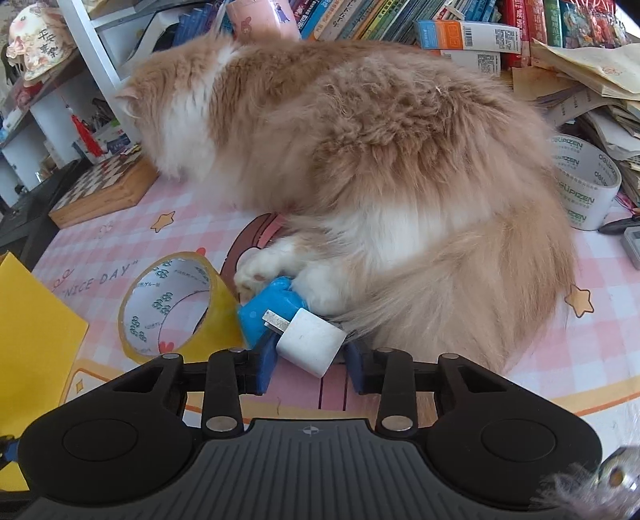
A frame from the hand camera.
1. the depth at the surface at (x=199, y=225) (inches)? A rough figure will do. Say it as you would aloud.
eleven inches
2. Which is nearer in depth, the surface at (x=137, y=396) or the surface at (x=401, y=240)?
the surface at (x=137, y=396)
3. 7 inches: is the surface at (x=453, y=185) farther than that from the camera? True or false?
false
